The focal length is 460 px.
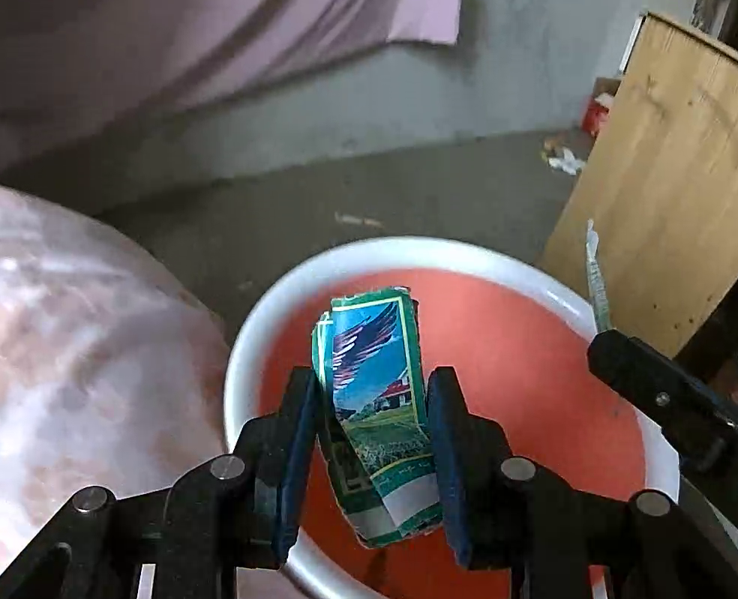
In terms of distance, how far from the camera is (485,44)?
1346 millimetres

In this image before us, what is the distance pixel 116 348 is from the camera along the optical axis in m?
0.191

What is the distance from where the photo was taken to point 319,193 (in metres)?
1.230

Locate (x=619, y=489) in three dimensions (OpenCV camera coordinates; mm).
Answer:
(162, 128, 252)

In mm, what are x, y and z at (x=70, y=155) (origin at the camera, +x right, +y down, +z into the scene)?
(-677, -312, 848)

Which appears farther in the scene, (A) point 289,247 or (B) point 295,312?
(A) point 289,247

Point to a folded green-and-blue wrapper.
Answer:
(378, 418)

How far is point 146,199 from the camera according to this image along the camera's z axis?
106.3 cm

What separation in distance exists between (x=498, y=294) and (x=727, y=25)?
162.02 inches

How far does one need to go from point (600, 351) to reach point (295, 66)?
105.5 cm

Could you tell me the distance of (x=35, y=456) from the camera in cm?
13.5

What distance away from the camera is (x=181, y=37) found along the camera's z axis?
0.779 m

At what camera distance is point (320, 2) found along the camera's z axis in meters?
0.896

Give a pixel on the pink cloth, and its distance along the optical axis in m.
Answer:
[14, 358], 0.160 m

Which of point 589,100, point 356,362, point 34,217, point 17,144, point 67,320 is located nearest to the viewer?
point 356,362

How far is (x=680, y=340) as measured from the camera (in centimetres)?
77.9

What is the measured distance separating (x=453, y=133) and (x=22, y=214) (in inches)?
60.40

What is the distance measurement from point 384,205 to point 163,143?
61.3 cm

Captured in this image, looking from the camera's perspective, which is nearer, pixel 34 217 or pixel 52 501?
pixel 52 501
